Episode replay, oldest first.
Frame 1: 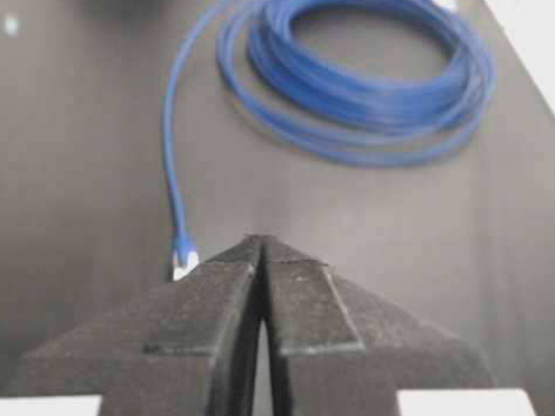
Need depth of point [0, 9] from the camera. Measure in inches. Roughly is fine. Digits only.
22
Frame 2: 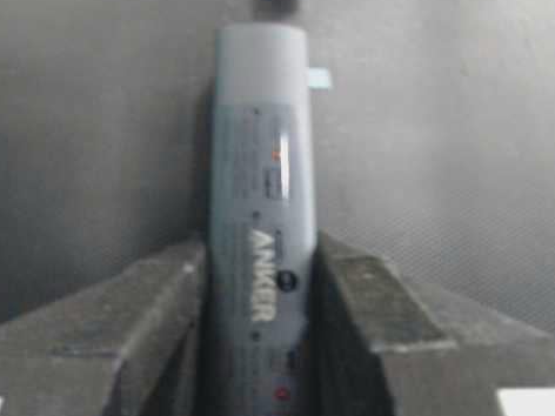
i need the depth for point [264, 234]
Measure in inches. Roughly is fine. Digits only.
6
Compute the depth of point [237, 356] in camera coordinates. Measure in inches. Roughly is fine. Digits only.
6
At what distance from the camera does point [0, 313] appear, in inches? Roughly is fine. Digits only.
6
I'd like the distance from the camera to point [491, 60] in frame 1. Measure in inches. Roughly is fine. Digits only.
23
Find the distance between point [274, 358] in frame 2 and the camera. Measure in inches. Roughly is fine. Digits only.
6
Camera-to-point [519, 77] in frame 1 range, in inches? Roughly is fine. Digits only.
23
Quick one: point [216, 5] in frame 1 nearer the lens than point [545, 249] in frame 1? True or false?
False
